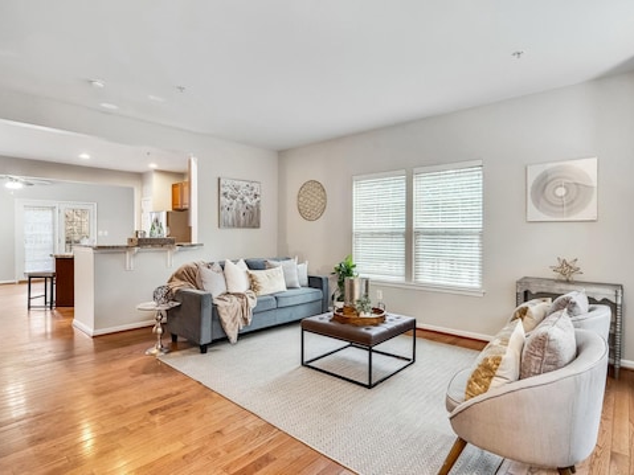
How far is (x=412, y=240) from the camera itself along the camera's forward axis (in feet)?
15.7

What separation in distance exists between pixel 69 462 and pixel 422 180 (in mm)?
4178

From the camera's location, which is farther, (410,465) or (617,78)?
(617,78)

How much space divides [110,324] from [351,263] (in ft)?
10.0

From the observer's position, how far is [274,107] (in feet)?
14.0

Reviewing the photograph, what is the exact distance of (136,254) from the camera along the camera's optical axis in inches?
192

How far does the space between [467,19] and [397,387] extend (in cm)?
271

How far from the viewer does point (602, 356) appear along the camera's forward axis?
1.64m

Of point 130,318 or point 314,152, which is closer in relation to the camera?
point 130,318

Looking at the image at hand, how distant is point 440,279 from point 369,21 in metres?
3.05

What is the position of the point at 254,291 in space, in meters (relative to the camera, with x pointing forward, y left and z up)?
(4.57, 0.74, -0.65)

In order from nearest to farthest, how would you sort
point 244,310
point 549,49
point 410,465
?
point 410,465
point 549,49
point 244,310

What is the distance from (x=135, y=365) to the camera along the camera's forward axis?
354 cm

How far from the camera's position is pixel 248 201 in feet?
19.7

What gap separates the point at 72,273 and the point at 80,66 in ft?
13.7

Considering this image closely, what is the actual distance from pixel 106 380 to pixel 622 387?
4.19 meters

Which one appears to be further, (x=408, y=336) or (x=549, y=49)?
(x=408, y=336)

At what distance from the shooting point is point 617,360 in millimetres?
3054

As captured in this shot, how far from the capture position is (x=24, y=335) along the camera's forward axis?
455 cm

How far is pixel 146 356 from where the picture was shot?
3791 millimetres

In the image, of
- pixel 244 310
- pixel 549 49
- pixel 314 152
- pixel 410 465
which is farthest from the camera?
pixel 314 152

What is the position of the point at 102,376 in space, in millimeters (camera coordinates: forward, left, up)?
(3280, 1821, -1183)

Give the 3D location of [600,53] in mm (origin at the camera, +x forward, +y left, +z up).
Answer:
(2896, -2240, 1454)
